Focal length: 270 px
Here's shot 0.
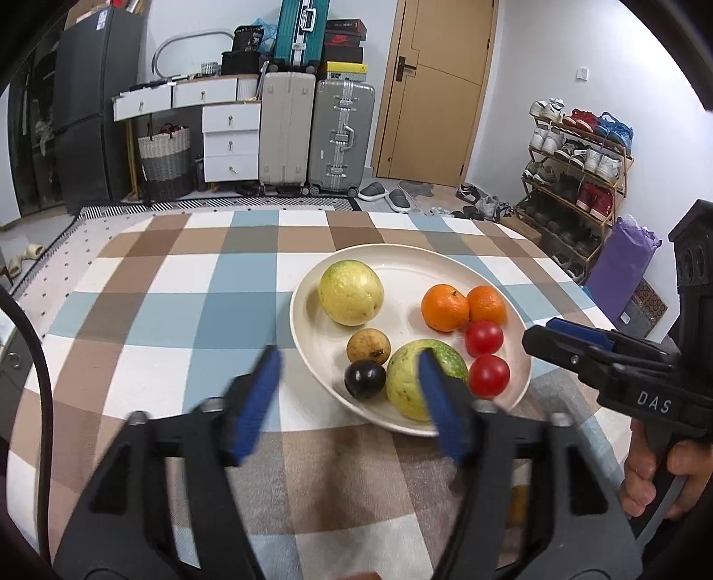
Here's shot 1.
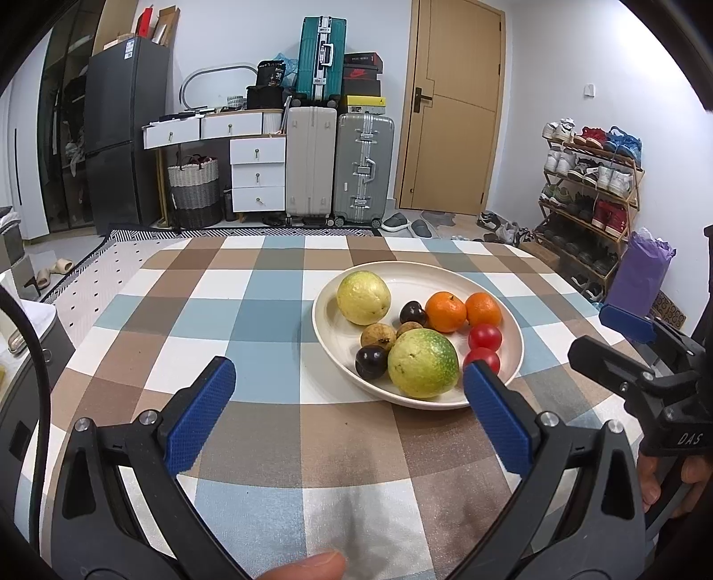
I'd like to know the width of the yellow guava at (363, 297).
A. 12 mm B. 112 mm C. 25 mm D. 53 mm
D
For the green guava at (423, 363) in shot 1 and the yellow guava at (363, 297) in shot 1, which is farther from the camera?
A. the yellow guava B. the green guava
A
